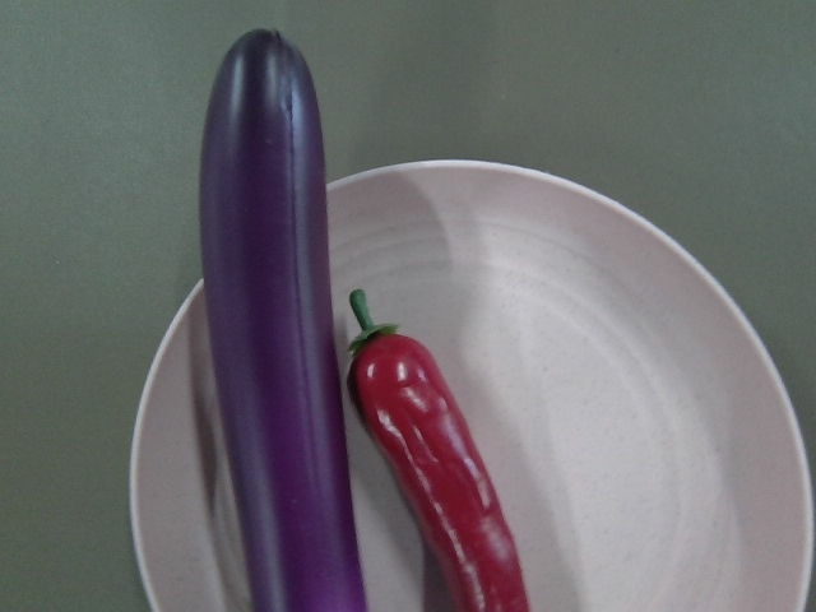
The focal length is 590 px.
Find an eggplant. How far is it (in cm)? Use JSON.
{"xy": [264, 222], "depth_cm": 17.4}
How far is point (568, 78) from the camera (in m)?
0.237
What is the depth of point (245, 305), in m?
0.177
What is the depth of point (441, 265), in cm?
22.9
